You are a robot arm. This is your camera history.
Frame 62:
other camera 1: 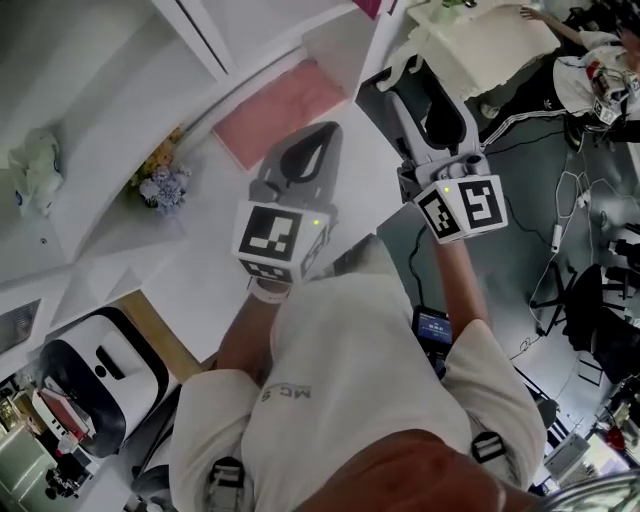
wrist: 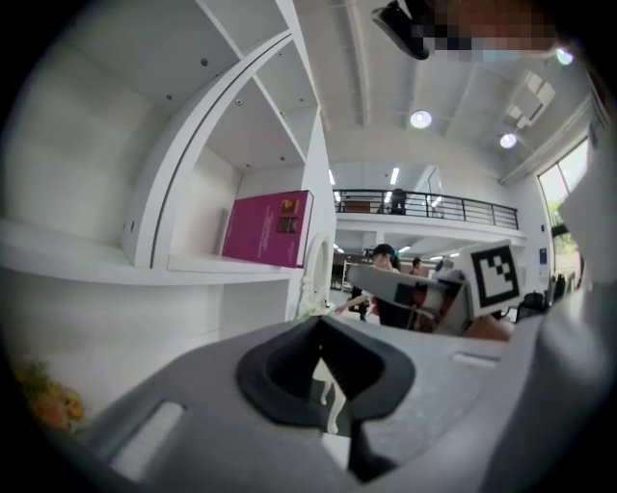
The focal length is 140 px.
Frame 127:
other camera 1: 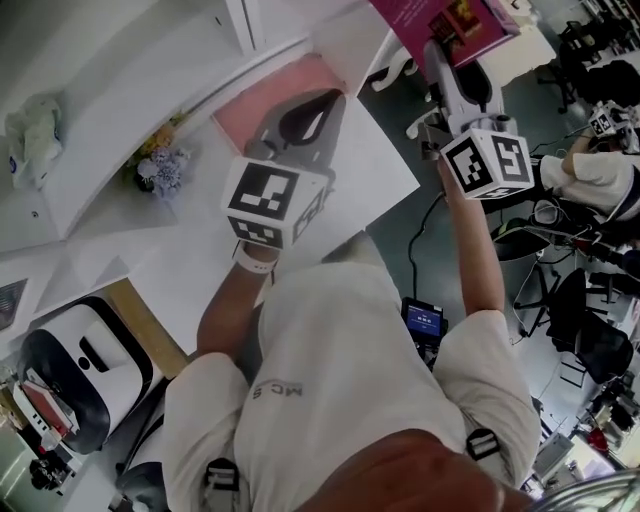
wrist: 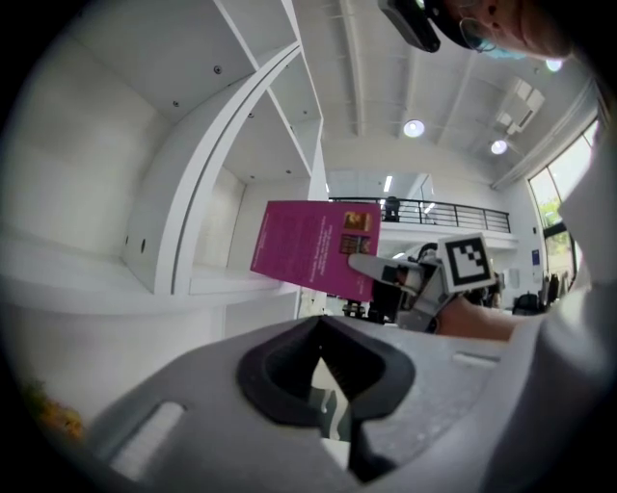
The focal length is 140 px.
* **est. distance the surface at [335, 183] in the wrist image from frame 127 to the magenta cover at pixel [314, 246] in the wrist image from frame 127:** 188.2 in
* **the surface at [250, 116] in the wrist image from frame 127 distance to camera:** 8.2 in
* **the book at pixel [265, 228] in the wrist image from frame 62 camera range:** 12.1 in
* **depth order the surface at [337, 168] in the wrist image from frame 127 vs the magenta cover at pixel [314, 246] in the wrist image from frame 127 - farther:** The surface at [337, 168] in the wrist image from frame 127
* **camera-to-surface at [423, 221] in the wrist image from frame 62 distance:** 116.7 in
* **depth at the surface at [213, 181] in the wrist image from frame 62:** 13.7 in
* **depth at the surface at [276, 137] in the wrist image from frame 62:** 11.2 in
